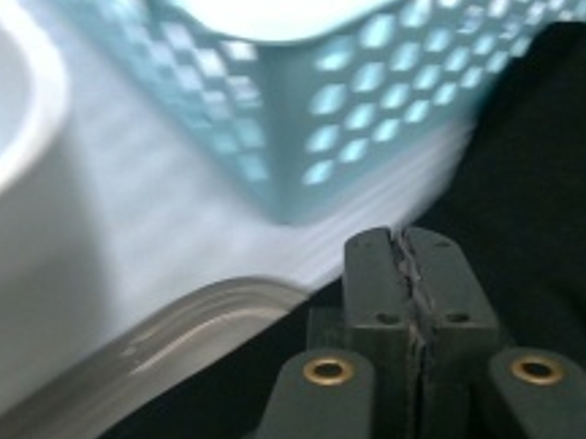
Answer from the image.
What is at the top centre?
It is a plastic basket with rows of holes in its sides.
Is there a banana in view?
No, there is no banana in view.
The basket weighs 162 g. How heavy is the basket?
162 g
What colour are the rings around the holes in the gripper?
Gold or brass
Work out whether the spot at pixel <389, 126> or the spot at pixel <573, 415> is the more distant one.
the spot at pixel <389, 126>
